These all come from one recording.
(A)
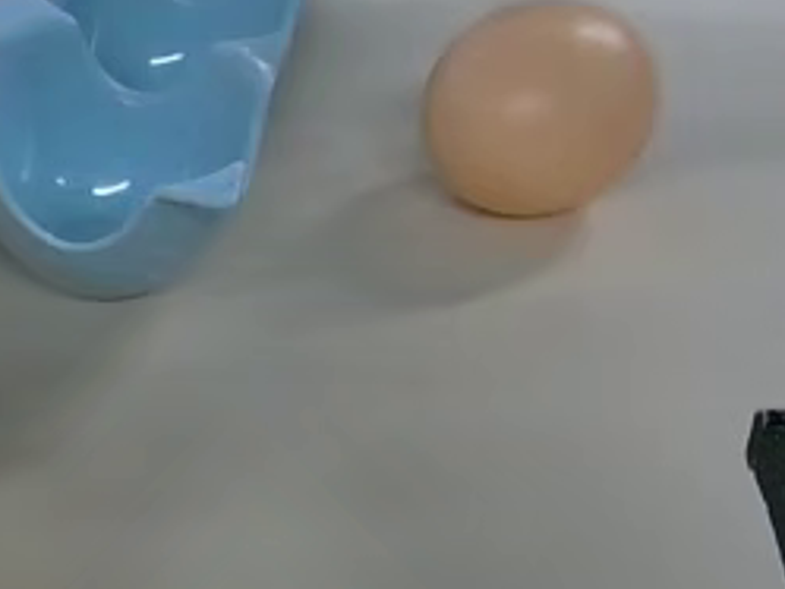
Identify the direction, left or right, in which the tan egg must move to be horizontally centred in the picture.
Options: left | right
left
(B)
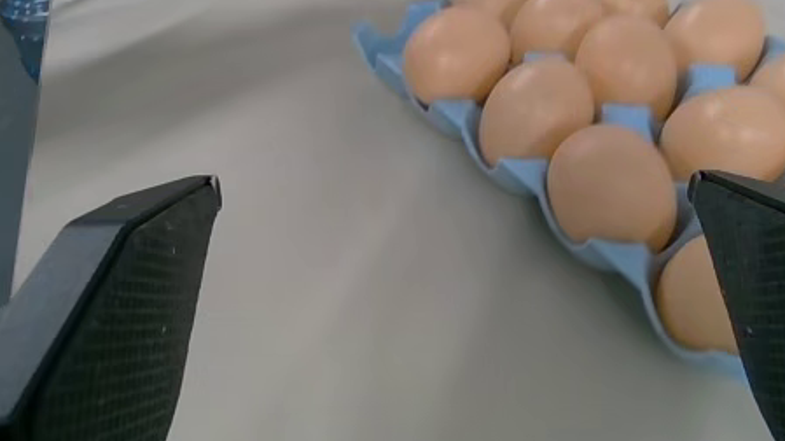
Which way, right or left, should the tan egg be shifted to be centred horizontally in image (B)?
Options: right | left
left
